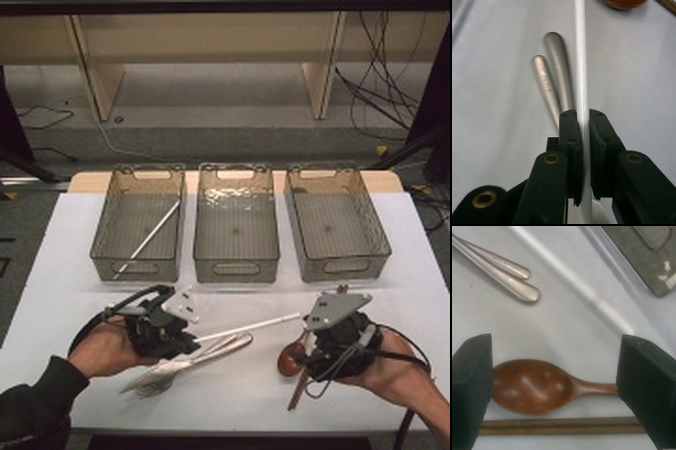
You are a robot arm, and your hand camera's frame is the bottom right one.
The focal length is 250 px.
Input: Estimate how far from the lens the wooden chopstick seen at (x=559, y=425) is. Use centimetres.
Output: 18.6
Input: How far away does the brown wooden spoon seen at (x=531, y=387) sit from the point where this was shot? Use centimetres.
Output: 17.6
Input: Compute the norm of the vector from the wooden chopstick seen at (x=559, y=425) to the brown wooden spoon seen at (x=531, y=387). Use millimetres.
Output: 37
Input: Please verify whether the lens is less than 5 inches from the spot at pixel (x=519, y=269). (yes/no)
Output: No.
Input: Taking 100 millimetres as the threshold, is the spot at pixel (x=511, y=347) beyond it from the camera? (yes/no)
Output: Yes.
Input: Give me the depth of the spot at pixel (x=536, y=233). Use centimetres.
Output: 25.1
